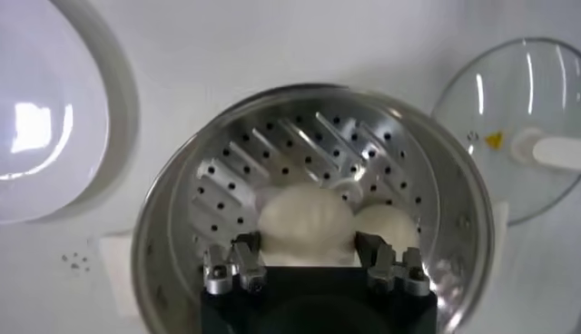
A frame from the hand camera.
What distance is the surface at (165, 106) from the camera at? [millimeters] 402
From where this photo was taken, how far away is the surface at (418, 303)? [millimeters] 142
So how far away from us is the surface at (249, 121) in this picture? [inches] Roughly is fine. 11
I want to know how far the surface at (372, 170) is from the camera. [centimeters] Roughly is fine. 30
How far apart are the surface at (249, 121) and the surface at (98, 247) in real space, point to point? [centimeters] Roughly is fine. 35
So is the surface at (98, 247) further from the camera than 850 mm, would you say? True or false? False
